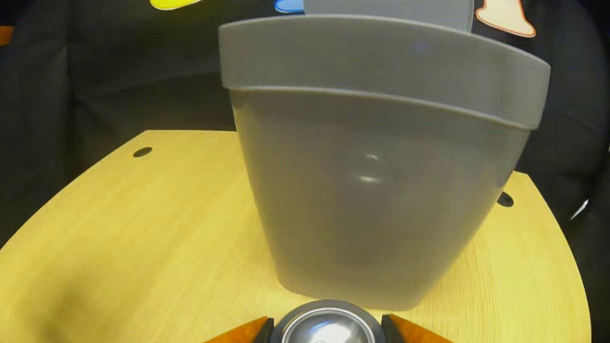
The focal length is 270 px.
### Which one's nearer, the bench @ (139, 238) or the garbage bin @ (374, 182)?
the garbage bin

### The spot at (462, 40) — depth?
8.5 cm

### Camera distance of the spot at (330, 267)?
20.7 cm

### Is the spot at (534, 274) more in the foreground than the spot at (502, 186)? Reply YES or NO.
NO

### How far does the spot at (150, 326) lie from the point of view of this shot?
20.8 cm

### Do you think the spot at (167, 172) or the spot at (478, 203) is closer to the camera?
the spot at (478, 203)

